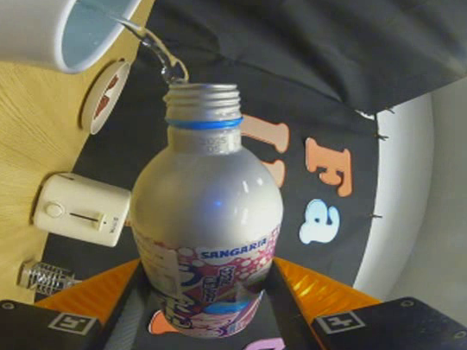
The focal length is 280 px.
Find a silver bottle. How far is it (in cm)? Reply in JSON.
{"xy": [205, 194], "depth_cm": 9.7}
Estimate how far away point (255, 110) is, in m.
0.955
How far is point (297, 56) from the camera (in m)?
0.936
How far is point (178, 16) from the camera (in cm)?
84.3
